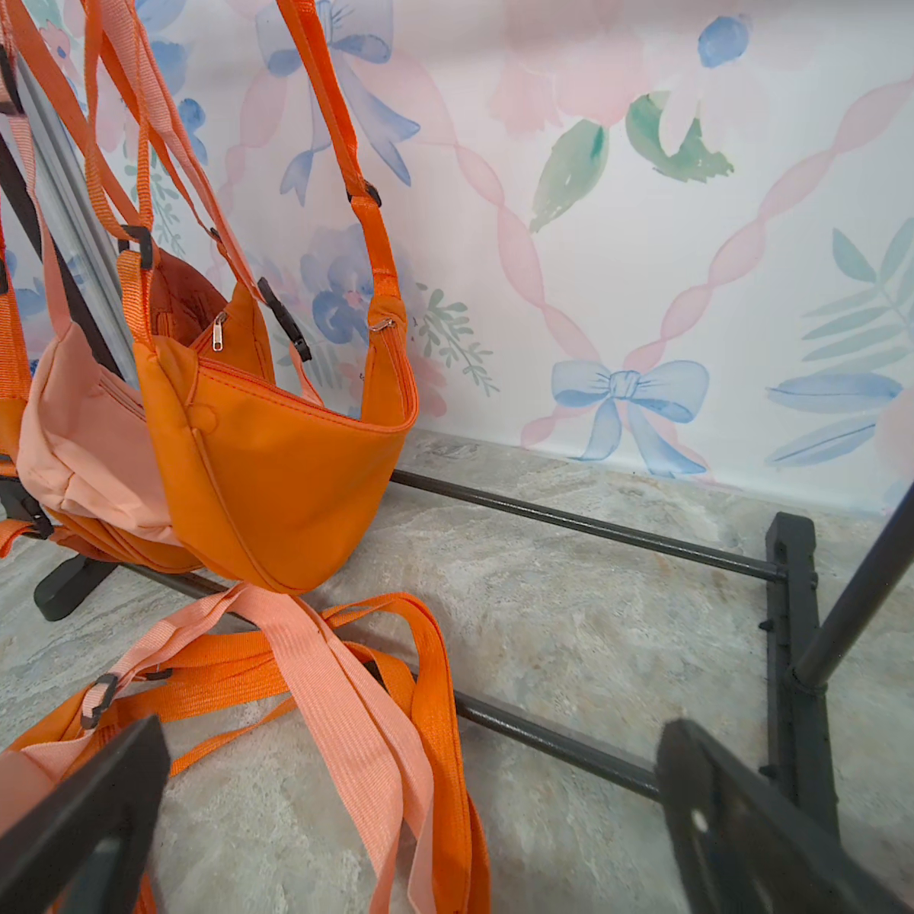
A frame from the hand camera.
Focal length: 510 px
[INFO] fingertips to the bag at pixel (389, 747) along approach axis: 144 millimetres.
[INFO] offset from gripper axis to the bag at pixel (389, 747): Left by 21 millimetres, down by 200 millimetres.
